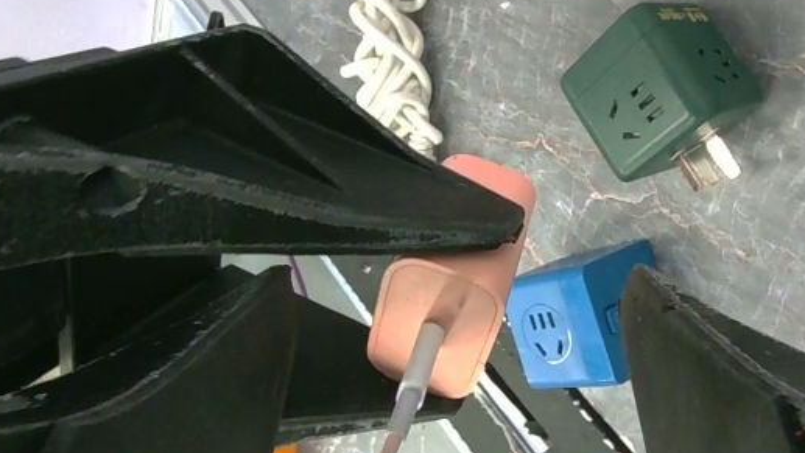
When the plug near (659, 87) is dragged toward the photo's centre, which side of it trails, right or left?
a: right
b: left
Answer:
a
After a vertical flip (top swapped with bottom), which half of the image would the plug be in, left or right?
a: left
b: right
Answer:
b
